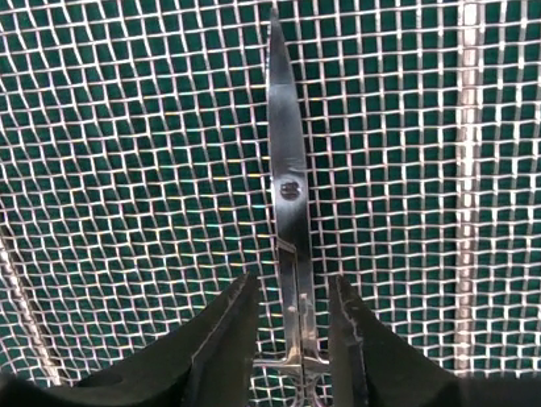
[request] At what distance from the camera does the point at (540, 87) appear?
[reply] 12.9 centimetres.
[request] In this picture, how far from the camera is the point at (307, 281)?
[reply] 16.1 centimetres.
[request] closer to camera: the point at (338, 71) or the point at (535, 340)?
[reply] The point at (338, 71).
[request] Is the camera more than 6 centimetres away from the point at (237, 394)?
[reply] Yes.
